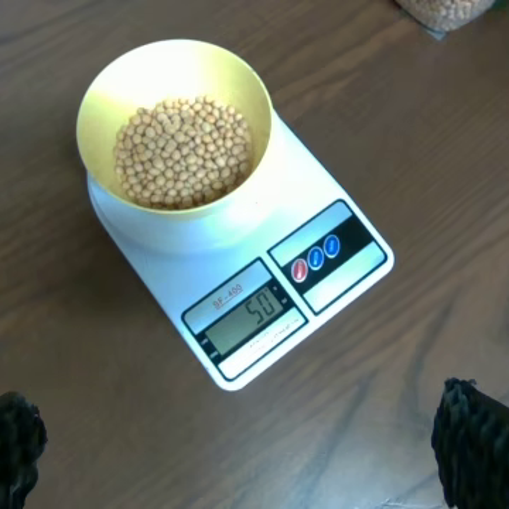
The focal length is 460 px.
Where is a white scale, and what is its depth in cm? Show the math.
Location: (252, 290)
Opposite edges: (153, 291), (321, 165)
Span in the image = √((321 − 153)² + (291 − 165)²) = 210 px
Real span ≈ 15.1 cm
Distance from the camera = focal length × real span ÷ span in the image = 460 × 15.1 ÷ 210 = 33.1 cm
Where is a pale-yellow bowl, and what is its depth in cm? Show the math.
Location: (170, 69)
Opposite edges: (78, 124), (269, 133)
Span in the image = √((269 − 78)² + (133 − 124)²) = 191 px
Real span ≈ 11.7 cm
Distance from the camera = focal length × real span ÷ span in the image = 460 × 11.7 ÷ 191 = 28.2 cm
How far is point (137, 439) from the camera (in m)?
0.30
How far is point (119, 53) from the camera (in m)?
0.39
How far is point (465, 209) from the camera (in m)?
0.35
